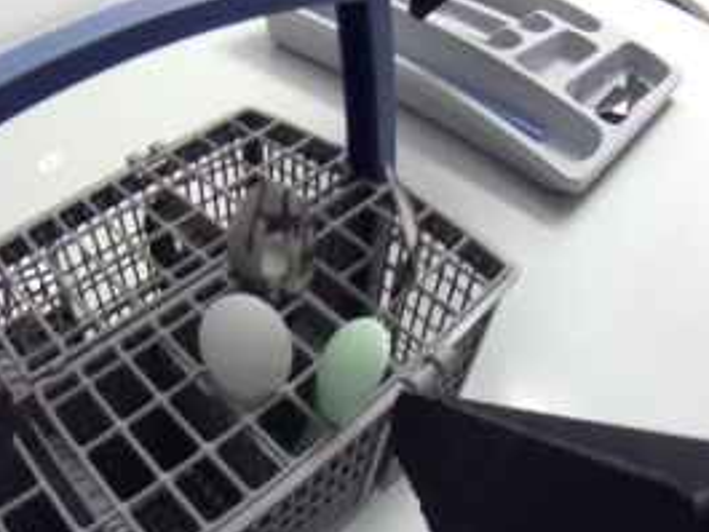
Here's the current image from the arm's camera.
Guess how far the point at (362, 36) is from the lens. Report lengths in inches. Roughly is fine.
Roughly 7 in.

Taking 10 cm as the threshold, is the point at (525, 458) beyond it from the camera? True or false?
False.

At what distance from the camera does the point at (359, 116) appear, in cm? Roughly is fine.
Roughly 22 cm.

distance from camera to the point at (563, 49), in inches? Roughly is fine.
Roughly 22 in.

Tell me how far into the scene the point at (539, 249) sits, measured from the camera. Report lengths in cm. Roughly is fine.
Roughly 39 cm.

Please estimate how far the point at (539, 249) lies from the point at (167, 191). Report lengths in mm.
Roughly 257 mm.

